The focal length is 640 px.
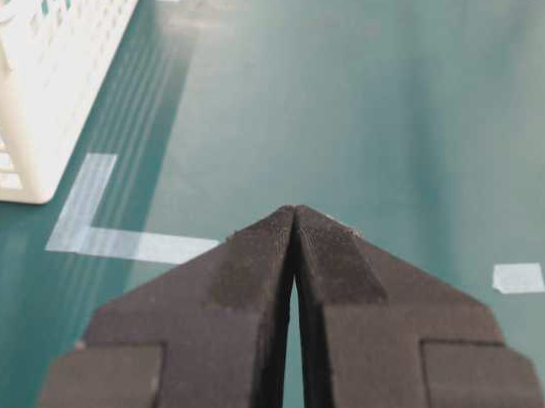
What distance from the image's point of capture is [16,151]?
307 mm

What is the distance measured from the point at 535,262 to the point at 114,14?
0.299 meters

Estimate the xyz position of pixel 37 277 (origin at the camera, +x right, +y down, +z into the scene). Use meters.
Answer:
(-0.115, 0.036, 0.314)

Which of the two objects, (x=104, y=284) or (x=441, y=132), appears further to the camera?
(x=441, y=132)

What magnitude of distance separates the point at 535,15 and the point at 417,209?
24.1 centimetres

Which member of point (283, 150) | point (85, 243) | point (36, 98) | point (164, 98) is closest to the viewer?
point (36, 98)

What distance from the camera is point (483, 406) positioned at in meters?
0.069

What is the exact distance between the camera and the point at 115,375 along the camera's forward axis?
7.2 cm

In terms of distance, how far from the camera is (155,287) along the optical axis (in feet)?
0.305

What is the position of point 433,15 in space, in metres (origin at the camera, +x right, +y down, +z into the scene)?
(0.123, -0.144, 0.489)

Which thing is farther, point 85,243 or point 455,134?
point 455,134

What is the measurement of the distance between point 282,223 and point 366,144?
0.261 meters

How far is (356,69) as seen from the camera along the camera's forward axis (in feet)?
1.439

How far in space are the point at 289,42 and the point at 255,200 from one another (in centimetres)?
15.4

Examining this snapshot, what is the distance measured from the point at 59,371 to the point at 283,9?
1.462 feet

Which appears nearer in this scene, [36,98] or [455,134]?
[36,98]

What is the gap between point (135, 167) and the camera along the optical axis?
367mm

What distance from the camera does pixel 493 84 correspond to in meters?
0.435

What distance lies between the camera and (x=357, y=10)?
48.9cm

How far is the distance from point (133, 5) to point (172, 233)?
0.213m

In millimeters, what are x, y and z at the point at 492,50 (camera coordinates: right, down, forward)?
(159, -111, 461)

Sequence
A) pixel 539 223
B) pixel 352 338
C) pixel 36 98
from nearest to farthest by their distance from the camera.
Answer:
1. pixel 352 338
2. pixel 36 98
3. pixel 539 223

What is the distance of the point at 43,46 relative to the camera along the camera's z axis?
0.304m
